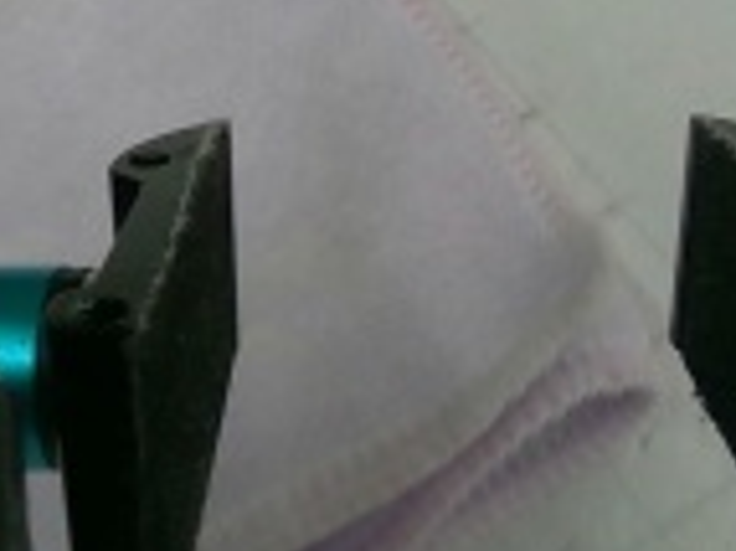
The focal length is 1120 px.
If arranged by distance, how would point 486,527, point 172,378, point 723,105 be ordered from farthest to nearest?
point 723,105
point 486,527
point 172,378

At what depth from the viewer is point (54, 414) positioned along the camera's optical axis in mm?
74

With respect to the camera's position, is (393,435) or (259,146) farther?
(259,146)

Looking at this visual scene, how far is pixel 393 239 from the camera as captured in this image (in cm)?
16.1

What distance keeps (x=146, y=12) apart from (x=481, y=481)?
0.095 metres

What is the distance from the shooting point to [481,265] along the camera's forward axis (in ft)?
0.518

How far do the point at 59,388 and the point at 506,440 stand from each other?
0.084m

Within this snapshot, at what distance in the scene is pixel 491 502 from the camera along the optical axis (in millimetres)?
144

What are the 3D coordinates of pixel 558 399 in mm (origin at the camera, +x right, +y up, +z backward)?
(25, -16, -148)

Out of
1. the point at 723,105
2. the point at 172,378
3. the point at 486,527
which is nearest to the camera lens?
the point at 172,378

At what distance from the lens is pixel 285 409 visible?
5.99 inches

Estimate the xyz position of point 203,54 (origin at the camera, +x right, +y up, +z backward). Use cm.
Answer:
(-2.7, 3.6, -17.9)

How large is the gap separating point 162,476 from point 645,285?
0.307 feet

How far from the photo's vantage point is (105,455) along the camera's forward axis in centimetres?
7.3

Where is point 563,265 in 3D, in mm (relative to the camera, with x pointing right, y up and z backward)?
(27, 2, -156)

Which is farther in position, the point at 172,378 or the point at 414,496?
the point at 414,496

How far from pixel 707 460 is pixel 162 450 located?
0.288ft

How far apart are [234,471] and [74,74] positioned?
0.238ft

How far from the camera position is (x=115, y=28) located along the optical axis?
183 mm

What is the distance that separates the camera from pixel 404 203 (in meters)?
0.164

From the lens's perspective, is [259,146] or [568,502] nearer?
[568,502]

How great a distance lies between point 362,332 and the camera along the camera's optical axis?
0.156 m

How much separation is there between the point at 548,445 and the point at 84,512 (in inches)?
3.28
